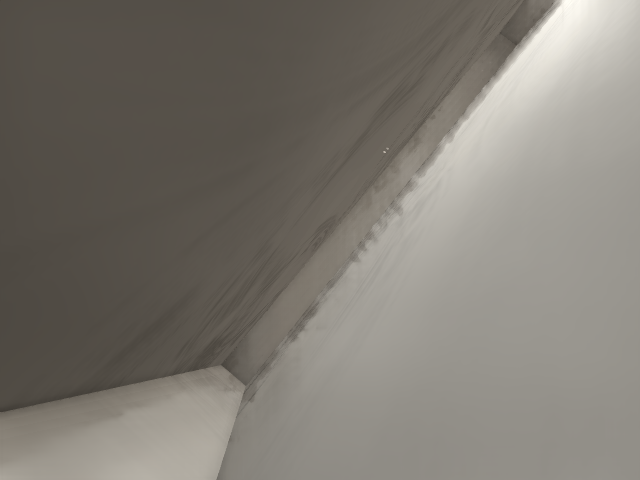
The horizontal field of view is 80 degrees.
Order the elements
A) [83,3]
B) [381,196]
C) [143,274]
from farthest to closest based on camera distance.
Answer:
[381,196], [143,274], [83,3]

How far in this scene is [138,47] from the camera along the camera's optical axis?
0.463 ft

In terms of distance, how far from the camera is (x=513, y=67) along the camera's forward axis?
1.100 meters

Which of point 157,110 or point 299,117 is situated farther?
point 299,117

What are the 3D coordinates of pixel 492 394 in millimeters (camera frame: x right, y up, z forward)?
(44, -40, 98)

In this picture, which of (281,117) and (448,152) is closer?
(281,117)

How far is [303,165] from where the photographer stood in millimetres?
486

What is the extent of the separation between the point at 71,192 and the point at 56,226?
1.9cm

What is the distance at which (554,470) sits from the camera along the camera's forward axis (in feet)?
0.219

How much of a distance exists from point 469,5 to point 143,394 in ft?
2.877

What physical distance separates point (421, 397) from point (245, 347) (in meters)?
1.900

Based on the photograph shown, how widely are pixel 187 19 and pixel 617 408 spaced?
179 mm

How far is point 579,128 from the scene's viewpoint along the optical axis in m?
0.188

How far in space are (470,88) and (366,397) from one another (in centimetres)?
292.3

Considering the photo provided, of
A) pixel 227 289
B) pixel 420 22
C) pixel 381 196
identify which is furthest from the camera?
pixel 381 196

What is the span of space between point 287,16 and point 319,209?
28.69 inches

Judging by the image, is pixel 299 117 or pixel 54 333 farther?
pixel 299 117

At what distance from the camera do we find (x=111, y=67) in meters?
0.137

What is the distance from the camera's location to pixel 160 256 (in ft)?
0.967

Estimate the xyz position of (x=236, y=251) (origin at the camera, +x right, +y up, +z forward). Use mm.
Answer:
(-110, -15, 498)

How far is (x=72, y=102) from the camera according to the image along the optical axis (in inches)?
5.25

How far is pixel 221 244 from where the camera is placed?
16.36 inches

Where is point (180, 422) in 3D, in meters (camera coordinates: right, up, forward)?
(-0.192, -0.252, 0.523)
